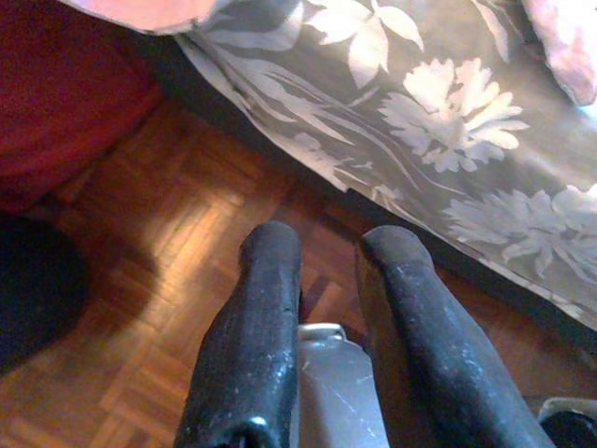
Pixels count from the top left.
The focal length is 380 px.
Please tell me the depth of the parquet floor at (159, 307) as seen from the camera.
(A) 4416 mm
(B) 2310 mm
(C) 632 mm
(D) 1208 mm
C

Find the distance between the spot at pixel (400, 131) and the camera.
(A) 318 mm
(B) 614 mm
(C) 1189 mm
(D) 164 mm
A

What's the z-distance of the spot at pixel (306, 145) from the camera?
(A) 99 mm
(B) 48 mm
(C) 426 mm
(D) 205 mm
C

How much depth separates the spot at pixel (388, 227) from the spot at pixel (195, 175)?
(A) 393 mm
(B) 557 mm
B

